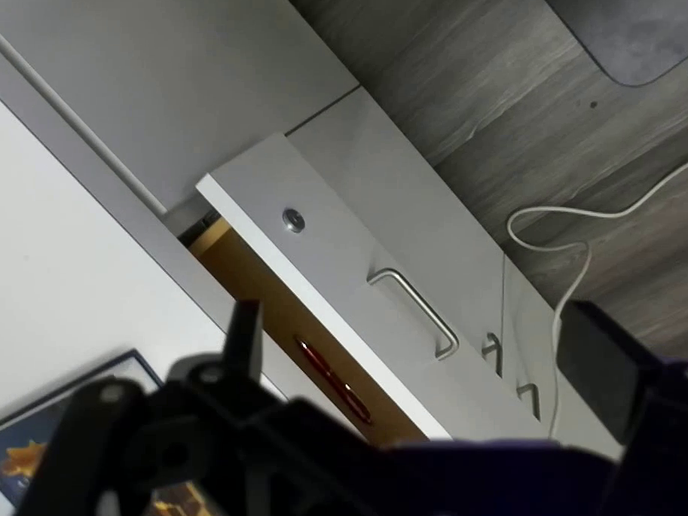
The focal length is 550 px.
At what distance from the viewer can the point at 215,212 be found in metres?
0.51

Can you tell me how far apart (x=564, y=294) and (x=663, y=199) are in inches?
10.36

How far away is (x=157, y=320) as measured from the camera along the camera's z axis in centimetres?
45.5

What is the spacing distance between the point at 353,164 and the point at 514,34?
0.46 meters

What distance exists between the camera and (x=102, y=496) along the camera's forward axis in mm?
81

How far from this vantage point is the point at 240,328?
13.5 cm

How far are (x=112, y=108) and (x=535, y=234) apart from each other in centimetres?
92.4

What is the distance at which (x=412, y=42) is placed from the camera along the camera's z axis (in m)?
1.09

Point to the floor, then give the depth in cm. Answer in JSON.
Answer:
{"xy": [496, 120], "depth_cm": 111.2}

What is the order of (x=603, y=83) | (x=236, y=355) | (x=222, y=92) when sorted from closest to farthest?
(x=236, y=355) < (x=222, y=92) < (x=603, y=83)

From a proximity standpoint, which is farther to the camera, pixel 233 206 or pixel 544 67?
pixel 544 67

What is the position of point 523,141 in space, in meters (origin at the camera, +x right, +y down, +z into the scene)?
(0.351, -0.230, 1.116)

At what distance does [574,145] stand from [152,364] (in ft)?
3.04

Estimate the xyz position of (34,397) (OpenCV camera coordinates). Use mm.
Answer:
(-312, 140, 536)

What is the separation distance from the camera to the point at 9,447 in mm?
525

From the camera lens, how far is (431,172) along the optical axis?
3.644 feet

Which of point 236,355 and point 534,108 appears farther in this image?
point 534,108

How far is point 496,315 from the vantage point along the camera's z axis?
0.90 meters

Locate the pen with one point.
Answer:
[333,377]
